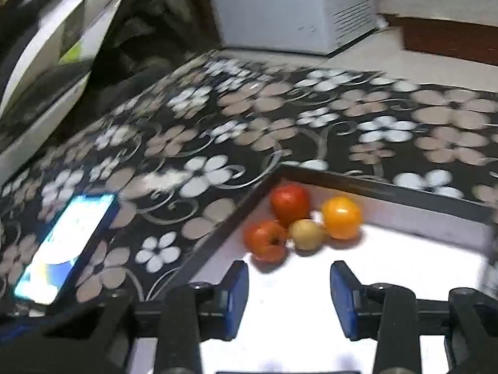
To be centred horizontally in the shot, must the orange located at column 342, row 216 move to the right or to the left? left
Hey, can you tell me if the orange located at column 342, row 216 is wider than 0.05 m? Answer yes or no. No.
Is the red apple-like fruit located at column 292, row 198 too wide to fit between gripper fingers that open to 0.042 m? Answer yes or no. No.
